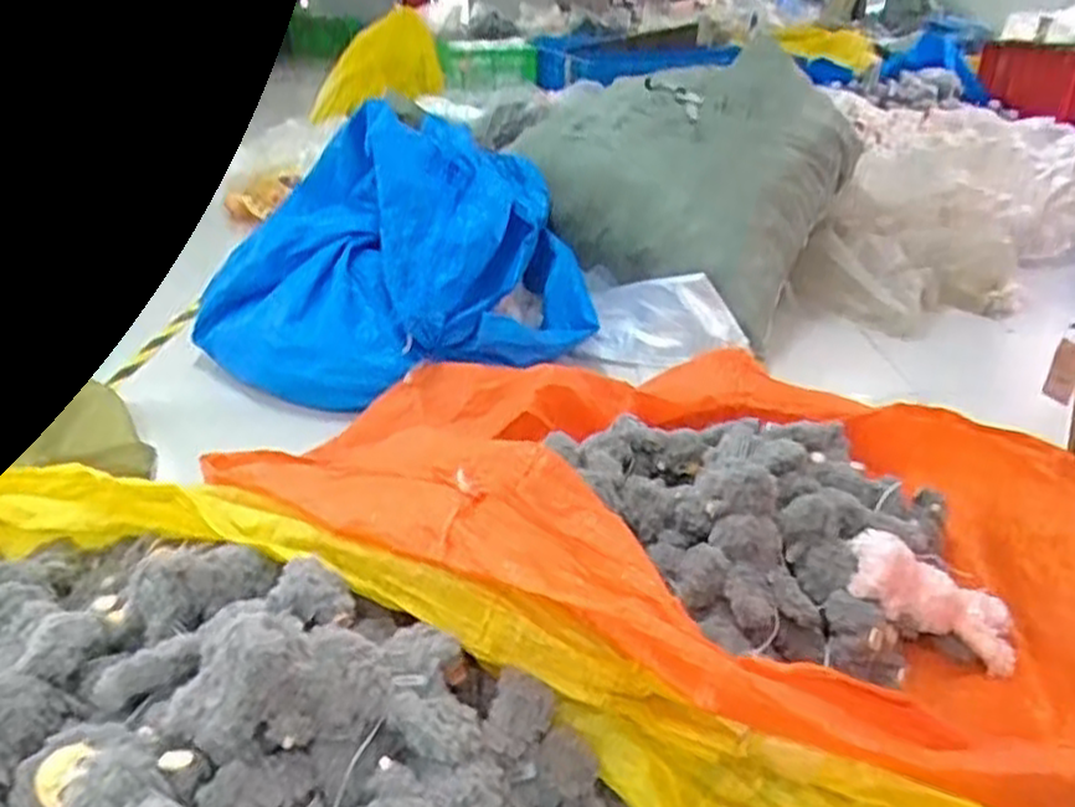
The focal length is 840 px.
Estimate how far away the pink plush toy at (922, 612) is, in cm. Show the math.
Edges: (851, 551), (1015, 651)
Physical span ≈ 25.4 cm
Span in pixels = √((1015 − 851)² + (651 − 551)²) = 192 px
Distance from the camera = focal length × physical span ÷ span in pixels = 840 × 25.4 ÷ 192 = 111.1 cm
